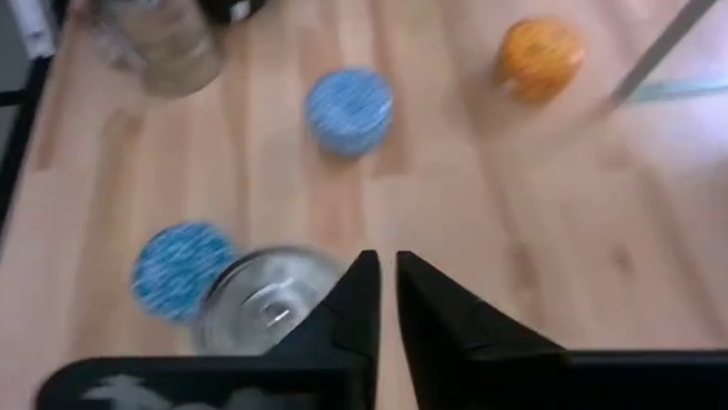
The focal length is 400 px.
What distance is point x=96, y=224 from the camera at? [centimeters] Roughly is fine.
30 centimeters
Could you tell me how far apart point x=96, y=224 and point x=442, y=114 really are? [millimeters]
284 millimeters
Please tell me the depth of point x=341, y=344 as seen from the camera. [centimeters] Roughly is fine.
6 centimeters
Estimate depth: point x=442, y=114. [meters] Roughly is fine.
0.33 meters
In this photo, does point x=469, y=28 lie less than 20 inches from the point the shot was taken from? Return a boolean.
True
